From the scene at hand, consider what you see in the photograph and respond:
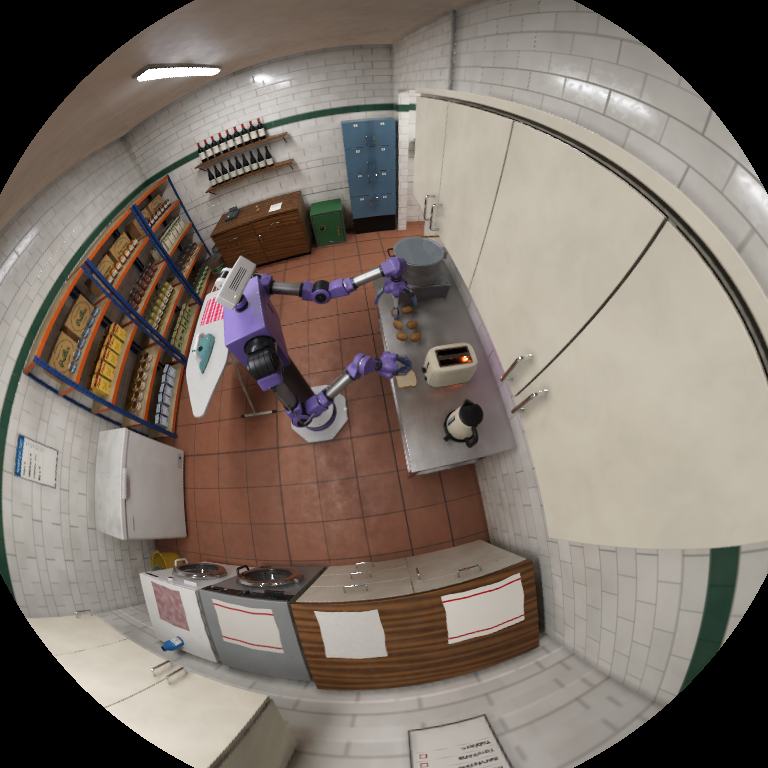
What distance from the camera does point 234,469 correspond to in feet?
6.578

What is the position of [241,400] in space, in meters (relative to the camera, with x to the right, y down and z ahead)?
(-1.412, 0.163, 2.288)

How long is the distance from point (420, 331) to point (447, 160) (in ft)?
3.431

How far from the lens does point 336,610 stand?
2.820ft

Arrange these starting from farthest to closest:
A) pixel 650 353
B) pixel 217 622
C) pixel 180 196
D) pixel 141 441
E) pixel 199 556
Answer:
pixel 180 196
pixel 199 556
pixel 141 441
pixel 217 622
pixel 650 353

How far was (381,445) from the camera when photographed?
2.090 meters

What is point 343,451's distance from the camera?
207.6cm

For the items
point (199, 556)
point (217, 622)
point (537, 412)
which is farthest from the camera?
point (199, 556)

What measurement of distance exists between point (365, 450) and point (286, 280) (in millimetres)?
2340

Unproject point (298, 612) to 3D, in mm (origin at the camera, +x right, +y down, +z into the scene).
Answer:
(-410, 1097, 846)

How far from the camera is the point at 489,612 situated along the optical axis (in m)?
0.818

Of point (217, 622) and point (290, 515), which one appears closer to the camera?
point (217, 622)

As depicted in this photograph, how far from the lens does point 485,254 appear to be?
62.8 centimetres

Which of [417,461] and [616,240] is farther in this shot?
[417,461]

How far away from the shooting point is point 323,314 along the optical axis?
8.801 ft

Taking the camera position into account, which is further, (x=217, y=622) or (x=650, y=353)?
(x=217, y=622)

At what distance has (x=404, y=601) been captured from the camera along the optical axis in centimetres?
87.9

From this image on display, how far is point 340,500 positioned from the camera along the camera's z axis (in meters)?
1.906

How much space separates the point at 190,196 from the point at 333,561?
4587mm

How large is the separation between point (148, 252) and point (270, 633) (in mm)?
4100

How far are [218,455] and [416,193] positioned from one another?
261.0 cm

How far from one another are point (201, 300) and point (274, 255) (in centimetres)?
122.0

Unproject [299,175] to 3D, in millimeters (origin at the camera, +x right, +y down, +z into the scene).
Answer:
(-1097, -2706, 2455)
